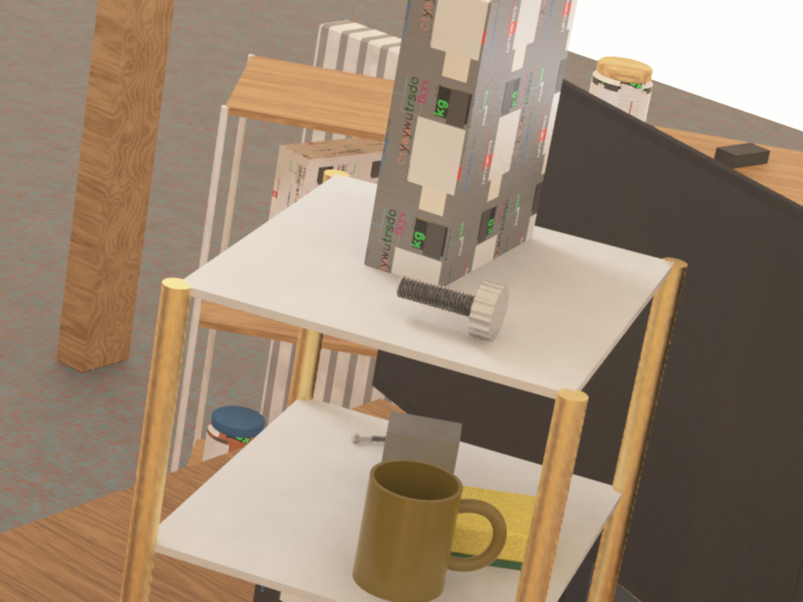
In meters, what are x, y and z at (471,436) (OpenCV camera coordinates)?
(0.065, 0.126, 2.070)

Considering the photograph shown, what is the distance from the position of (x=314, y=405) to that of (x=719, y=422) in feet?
1.077

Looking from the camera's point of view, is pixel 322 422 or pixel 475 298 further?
pixel 322 422

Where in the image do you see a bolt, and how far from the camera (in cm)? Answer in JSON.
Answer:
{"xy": [366, 438], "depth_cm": 177.4}

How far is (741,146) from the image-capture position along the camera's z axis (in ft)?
9.604

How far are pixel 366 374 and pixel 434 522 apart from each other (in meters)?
2.268

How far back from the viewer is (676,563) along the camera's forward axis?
1.832 meters

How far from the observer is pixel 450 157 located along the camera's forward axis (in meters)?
1.538

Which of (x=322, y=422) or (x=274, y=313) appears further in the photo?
(x=322, y=422)

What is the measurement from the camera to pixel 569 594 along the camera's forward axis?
78.09 inches

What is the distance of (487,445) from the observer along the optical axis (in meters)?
2.049

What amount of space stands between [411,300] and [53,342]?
2792mm

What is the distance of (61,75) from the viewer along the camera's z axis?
5.857 meters

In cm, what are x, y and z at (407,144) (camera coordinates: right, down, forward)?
(0.4, -10.9, 155.0)

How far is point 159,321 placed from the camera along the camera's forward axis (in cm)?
150.2

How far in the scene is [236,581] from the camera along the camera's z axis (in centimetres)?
194.9

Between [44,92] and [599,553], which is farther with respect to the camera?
[44,92]

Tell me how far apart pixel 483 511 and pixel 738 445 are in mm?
298
